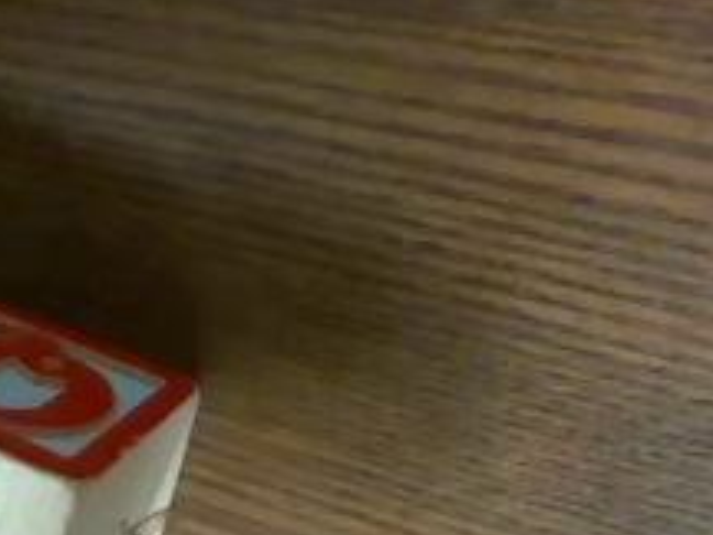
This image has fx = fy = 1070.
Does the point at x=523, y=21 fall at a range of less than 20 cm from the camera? yes
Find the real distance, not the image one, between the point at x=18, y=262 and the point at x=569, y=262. 5.8 cm
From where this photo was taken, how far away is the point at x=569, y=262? 10.6 cm
